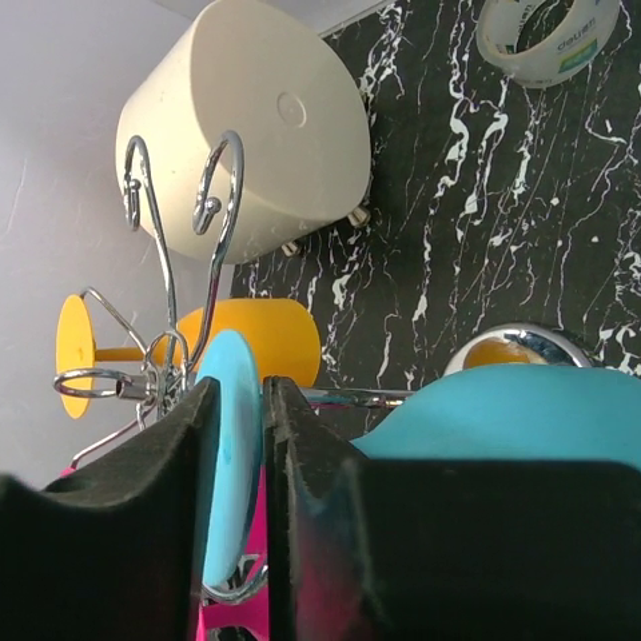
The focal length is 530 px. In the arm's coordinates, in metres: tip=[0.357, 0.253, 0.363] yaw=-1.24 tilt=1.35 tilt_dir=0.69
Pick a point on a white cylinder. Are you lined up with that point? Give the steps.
White cylinder: pixel (249, 70)
Where the gripper would land if lowered straight down: (254, 386)
Error right in the image ≈ -0.226 m
Error up in the image ≈ 0.345 m
Image right, in the arm's axes = (cos(yaw), sin(yaw)) = (cos(-1.24), sin(-1.24)) = (0.325, -0.946)
Image up, in the arm's axes = (-sin(yaw), cos(yaw)) = (0.946, 0.325)
Move = error right · image right + error up · image up = -0.226 · (0.325, -0.946) + 0.345 · (0.946, 0.325) = (0.253, 0.326) m
Goal = tip + move = (0.357, 0.253) + (0.253, 0.326) = (0.610, 0.579) m
Distance to move = √(0.253² + 0.326²) = 0.413 m
Lined up (within 0.02 m)? 0.413 ≥ 0.02, so no
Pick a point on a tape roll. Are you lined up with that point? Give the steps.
Tape roll: pixel (545, 66)
Where the gripper would land if lowered straight down: (254, 386)
Error right in the image ≈ -0.034 m (measured parallel to the ground, though from here the point appears right of the landing spot)
Error up in the image ≈ 0.291 m
Image right, in the arm's axes = (cos(yaw), sin(yaw)) = (cos(-1.24), sin(-1.24)) = (0.325, -0.946)
Image up, in the arm's axes = (-sin(yaw), cos(yaw)) = (0.946, 0.325)
Move = error right · image right + error up · image up = -0.034 · (0.325, -0.946) + 0.291 · (0.946, 0.325) = (0.264, 0.127) m
Goal = tip + move = (0.357, 0.253) + (0.264, 0.127) = (0.621, 0.380) m
Distance to move = √(0.264² + 0.127²) = 0.293 m
Lined up (within 0.02 m)? 0.293 ≥ 0.02, so no
